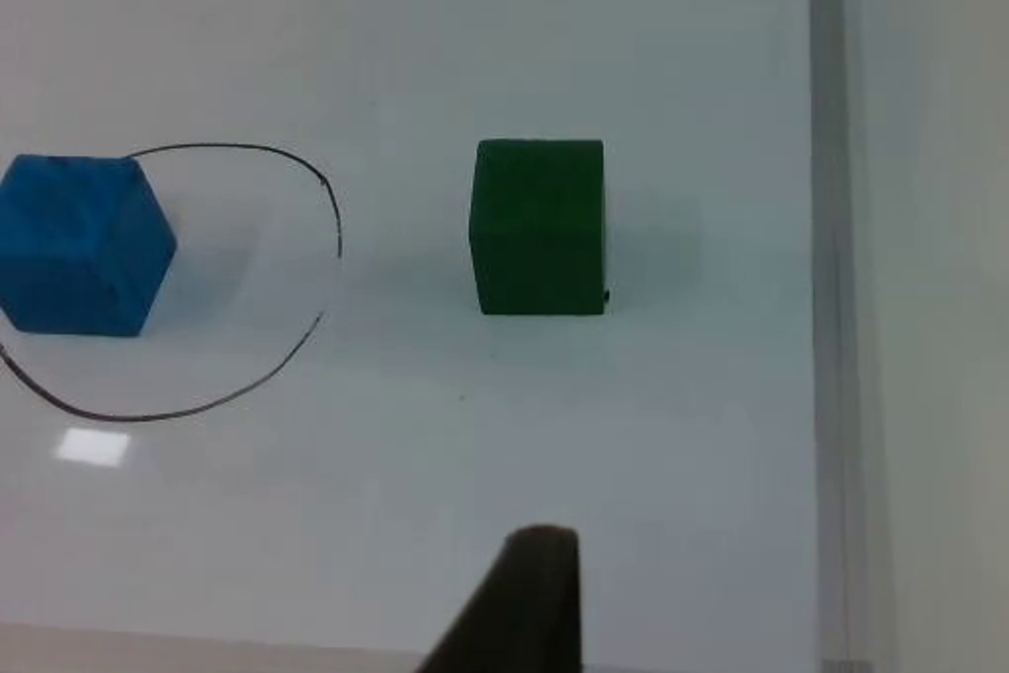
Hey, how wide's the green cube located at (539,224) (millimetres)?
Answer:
roughly 48 millimetres
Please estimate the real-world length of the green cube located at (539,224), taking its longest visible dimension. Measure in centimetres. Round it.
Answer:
roughly 7 centimetres
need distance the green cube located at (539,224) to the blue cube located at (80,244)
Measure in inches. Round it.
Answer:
roughly 6 inches
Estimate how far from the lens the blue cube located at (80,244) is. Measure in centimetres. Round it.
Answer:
roughly 43 centimetres
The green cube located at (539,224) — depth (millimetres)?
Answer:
roughly 432 millimetres
